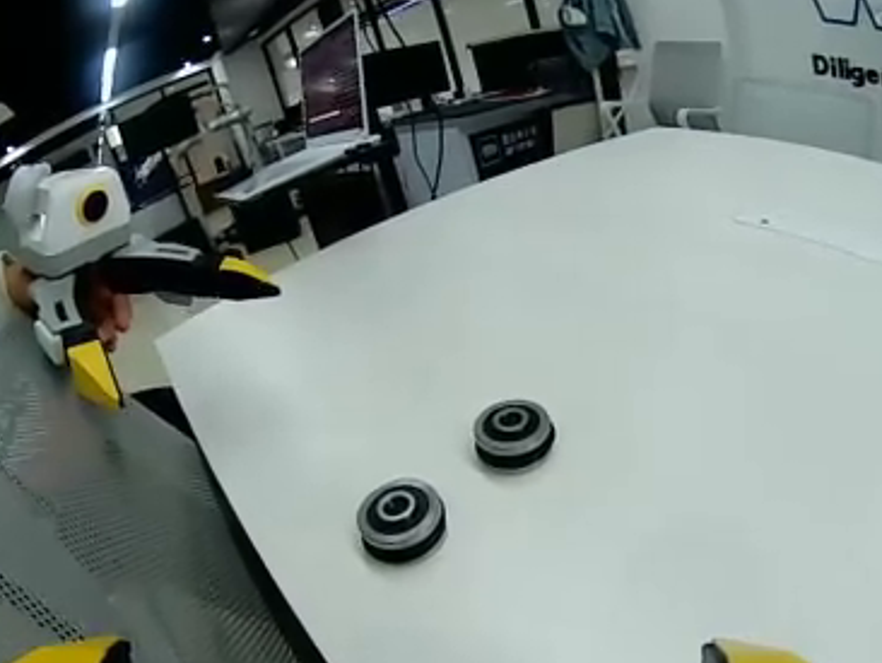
**Looking at the picture, what's the actual width of the small metal wheel located at (403, 526)? I need it in cm. Digits only.**
4.3

**Camera-to-small metal wheel located at (403, 526) range? I need it in cm. Digits only.**
23.3

